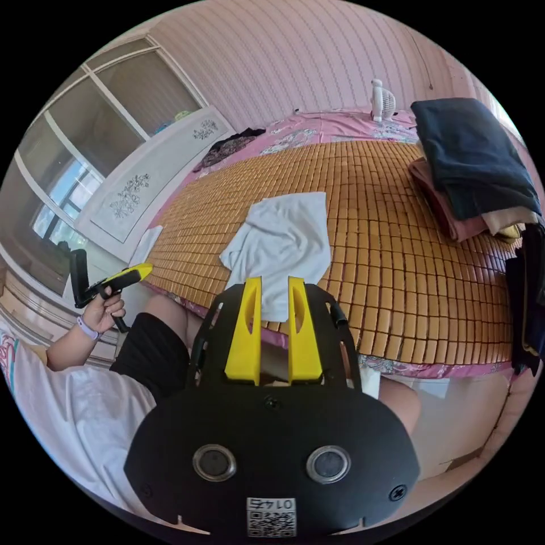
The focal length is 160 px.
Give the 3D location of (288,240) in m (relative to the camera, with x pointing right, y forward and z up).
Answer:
(0.035, 0.373, 0.089)

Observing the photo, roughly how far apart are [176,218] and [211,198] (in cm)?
28.0

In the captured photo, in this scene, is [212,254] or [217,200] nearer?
[212,254]

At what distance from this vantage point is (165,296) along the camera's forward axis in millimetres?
505

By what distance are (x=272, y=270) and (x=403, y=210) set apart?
1.141 ft

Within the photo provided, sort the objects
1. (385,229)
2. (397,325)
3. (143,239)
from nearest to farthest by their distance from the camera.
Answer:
1. (397,325)
2. (385,229)
3. (143,239)

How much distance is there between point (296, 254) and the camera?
13.68 inches

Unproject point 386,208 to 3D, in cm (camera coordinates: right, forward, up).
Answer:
(27.4, 30.9, 16.7)

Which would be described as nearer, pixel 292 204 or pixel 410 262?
pixel 410 262

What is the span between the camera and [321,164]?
48.6 centimetres

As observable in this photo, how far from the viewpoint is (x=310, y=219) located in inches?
14.51

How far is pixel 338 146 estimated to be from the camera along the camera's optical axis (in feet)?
1.71

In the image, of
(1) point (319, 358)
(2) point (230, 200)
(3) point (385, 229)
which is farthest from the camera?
(2) point (230, 200)

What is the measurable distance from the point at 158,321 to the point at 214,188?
2.293 feet

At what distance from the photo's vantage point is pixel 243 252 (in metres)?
0.42

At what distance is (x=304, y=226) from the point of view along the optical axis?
37.1 cm

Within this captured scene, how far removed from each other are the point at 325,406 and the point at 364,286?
0.26 metres

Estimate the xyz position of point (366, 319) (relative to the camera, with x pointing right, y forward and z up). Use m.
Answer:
(0.155, 0.235, -0.069)

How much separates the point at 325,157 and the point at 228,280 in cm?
58.3

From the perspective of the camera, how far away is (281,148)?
71.6 centimetres

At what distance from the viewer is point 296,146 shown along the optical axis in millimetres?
659

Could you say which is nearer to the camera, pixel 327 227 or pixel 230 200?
pixel 327 227

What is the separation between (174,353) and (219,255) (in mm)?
306
